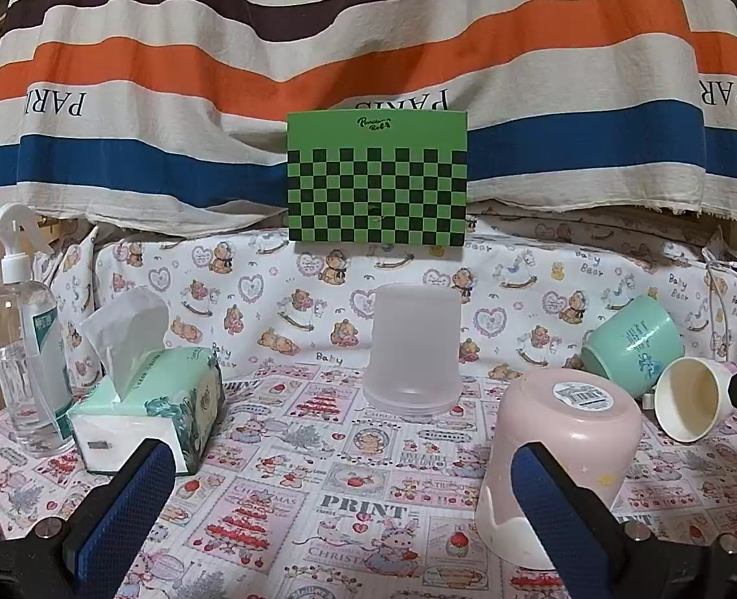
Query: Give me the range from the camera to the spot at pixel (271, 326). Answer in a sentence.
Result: From the viewpoint of this photo, the spot at pixel (271, 326) is 44.1 centimeters away.
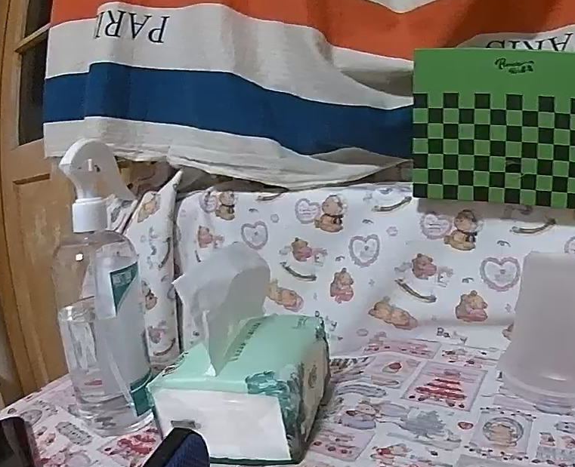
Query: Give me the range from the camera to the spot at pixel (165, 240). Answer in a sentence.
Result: From the viewpoint of this photo, the spot at pixel (165, 240) is 54.7 centimeters away.
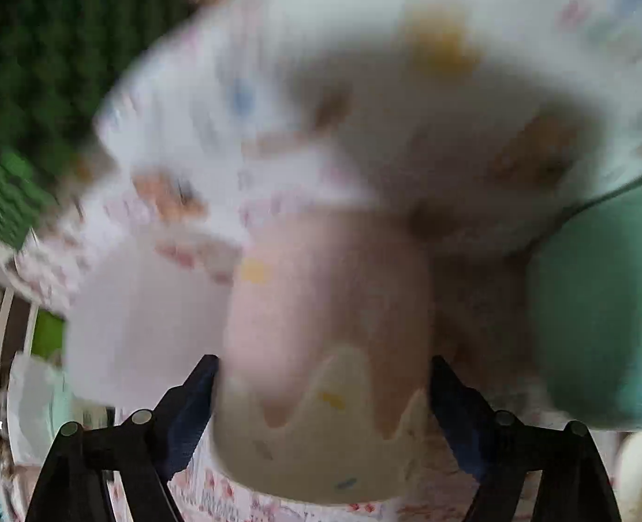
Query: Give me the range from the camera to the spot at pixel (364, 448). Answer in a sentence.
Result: From the viewpoint of this photo, the spot at pixel (364, 448) is 6.6 centimeters away.
